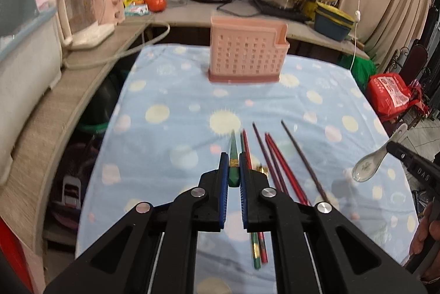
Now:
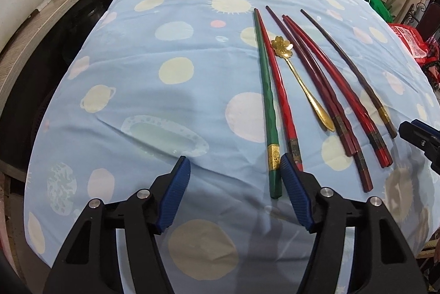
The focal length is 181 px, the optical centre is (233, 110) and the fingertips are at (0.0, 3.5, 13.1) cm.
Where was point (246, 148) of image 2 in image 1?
[235, 244]
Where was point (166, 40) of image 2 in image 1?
[179, 167]
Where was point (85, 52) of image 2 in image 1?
[111, 157]
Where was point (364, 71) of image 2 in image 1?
[324, 177]
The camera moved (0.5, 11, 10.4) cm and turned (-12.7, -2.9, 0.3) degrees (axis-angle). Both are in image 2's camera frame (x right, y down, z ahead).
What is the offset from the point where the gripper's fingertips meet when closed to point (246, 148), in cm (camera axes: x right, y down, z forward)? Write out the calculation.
Match in image 1: (235, 244)
Lens distortion: too large to triangulate
Estimated depth ≈ 13.2 cm
Right of the camera = (x - centre x) × depth / focal length = (246 - 233) × 13.2 / 181 = 0.9 cm
Down from the camera = (y - centre y) × depth / focal length = (148 - 110) × 13.2 / 181 = 2.8 cm
Offset = (right, down, depth) - fingertips = (0.9, 2.8, 13.2) - (0.0, 3.5, 13.1) = (0.9, -0.7, 0.1) cm
Would the fingertips close on that exact spot? yes
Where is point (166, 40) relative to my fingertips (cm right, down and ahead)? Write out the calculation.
Match in image 1: (179, 167)
Lens distortion: too large to triangulate
Estimated depth ≈ 18.9 cm
Right of the camera ≈ -7.8 cm
Down from the camera ≈ -8.1 cm
Offset = (right, down, depth) - fingertips = (-7.8, -8.1, 18.9) - (0.0, 3.5, 13.1) = (-7.8, -11.6, 5.8) cm
Would the fingertips close on that exact spot? no
